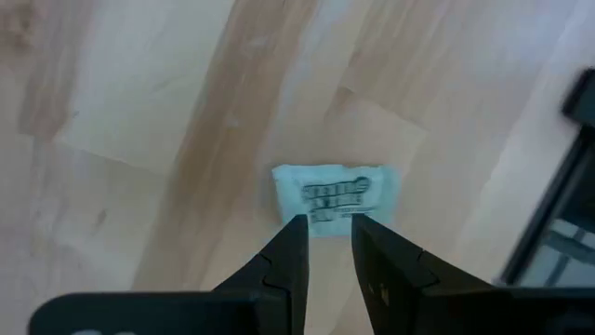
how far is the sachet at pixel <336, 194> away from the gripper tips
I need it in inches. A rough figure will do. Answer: Approximately 1 inch.
